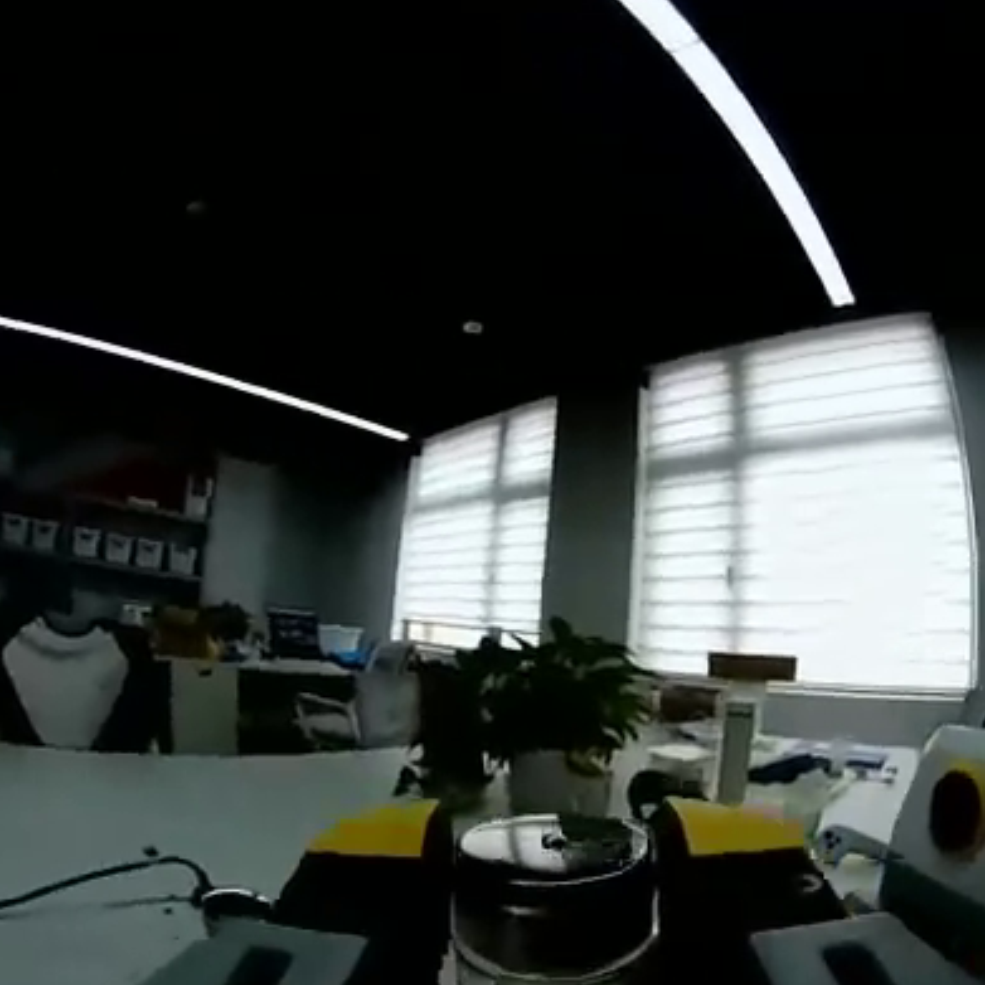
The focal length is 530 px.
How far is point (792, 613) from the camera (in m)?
2.207
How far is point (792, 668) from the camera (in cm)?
167.5
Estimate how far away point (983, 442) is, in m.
1.616
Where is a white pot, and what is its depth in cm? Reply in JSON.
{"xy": [545, 784], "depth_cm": 89.7}
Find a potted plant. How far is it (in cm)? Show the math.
Position in the image: (568, 696)
Edge pixels: (487, 726), (647, 709)
Size in pixels = √((647 − 487)² + (726 − 709)²) = 161 px
True size ≈ 30.5 cm
Depth = focal length × true size / size in pixels = 530 × 30.5 / 161 = 100.4 cm
